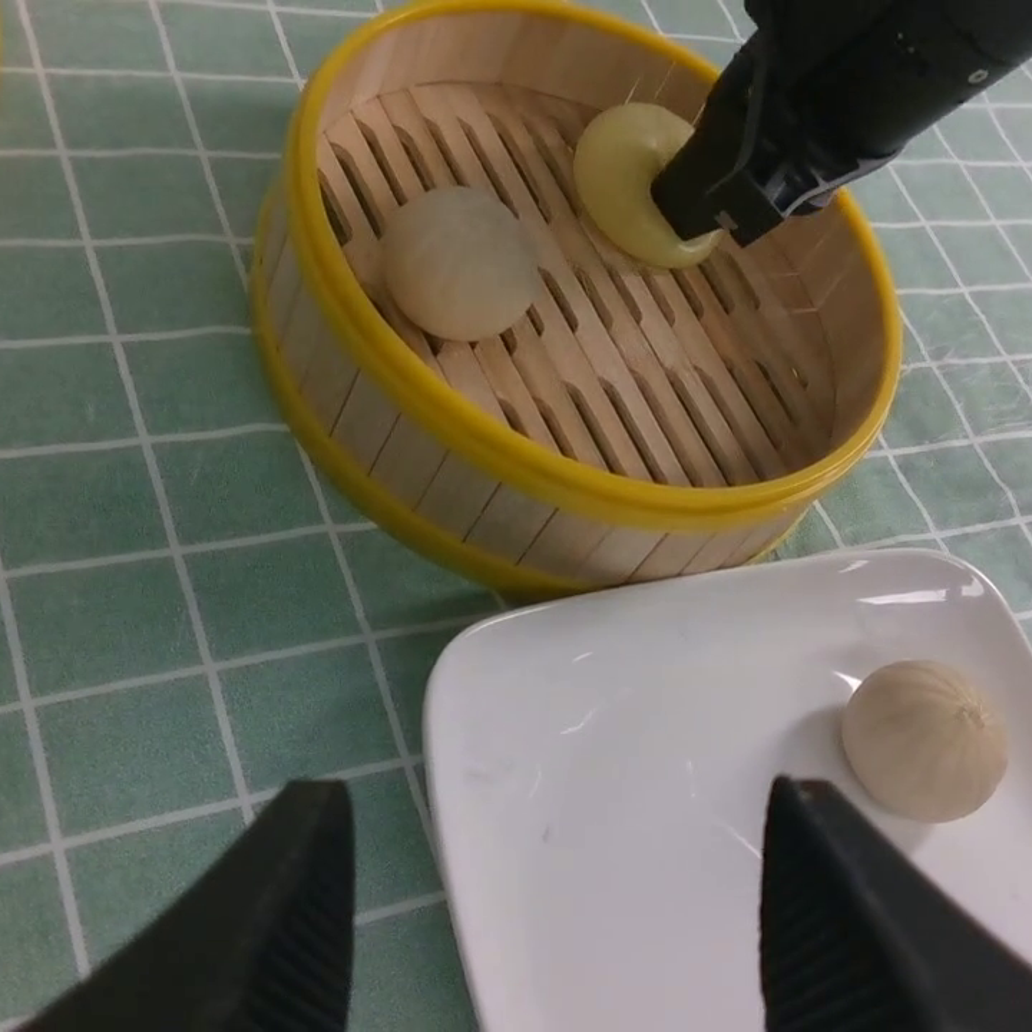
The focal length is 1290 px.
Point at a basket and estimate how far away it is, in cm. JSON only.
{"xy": [596, 478], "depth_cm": 37.9}
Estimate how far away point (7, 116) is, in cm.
45.1
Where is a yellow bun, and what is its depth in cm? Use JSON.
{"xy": [635, 134], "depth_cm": 47.1}
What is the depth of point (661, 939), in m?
0.373
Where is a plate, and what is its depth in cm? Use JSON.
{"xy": [628, 700], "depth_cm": 41.1}
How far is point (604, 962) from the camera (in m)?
0.363
